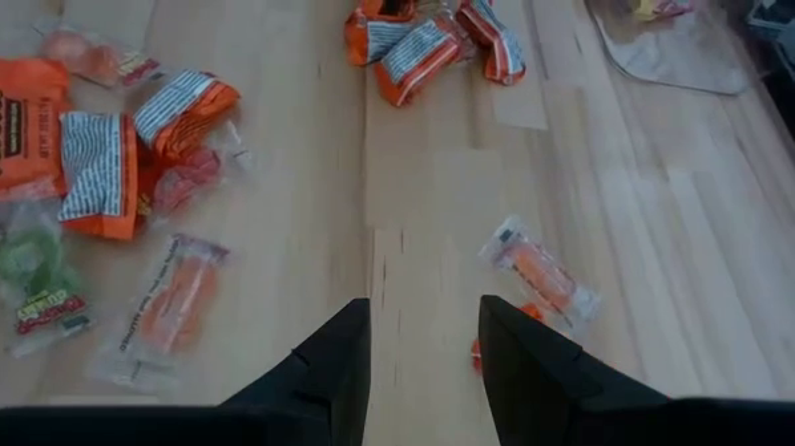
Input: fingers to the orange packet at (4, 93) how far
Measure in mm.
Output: 234 mm
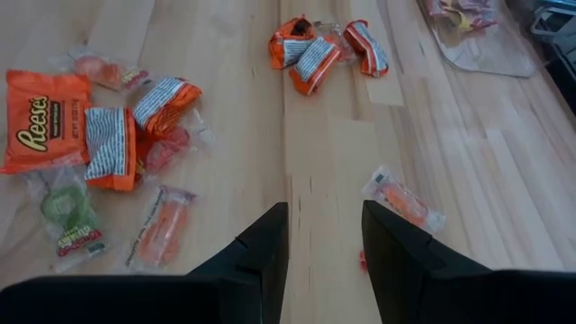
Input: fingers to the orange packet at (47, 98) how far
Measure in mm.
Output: 233 mm
